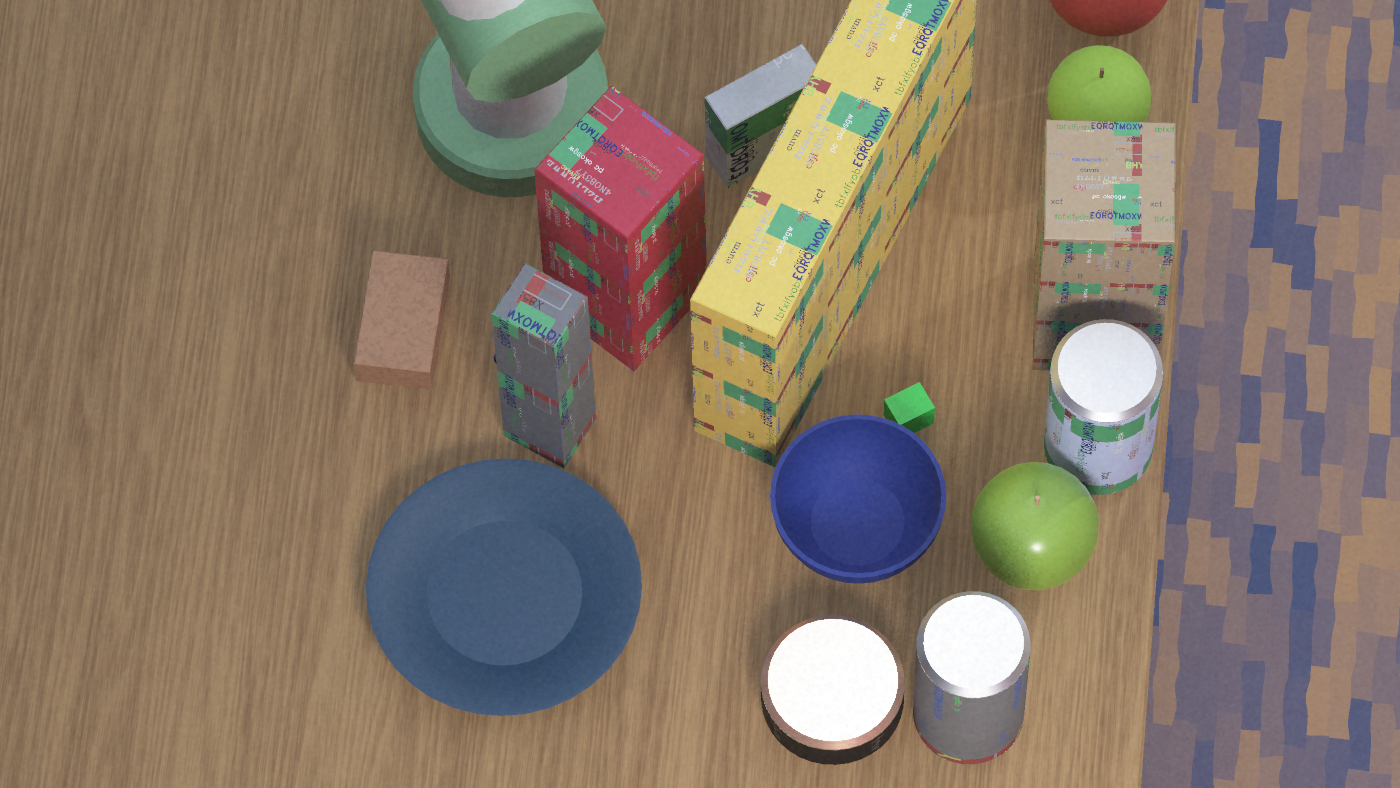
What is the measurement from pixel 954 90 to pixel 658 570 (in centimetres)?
34.6

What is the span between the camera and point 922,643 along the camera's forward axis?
383.0cm

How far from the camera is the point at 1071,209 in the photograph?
151.77 inches

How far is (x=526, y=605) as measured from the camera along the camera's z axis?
3.968 m

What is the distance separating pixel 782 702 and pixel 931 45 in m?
0.397

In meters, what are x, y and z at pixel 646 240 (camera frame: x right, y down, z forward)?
(-0.031, -0.090, 3.882)

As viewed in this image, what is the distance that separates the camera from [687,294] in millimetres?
4021

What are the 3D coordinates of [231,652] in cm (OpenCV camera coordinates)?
(-28.0, 15.5, 396.3)

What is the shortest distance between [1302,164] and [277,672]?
1.175 meters

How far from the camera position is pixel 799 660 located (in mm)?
3919

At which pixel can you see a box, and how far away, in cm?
(753, 114), 400.3 cm

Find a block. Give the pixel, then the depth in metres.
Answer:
(910,408), 3.993 metres

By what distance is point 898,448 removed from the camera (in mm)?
3979

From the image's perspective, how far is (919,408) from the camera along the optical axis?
399.3 centimetres

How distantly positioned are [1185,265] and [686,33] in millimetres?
795

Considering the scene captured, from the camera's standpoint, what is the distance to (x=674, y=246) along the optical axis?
3.936 m
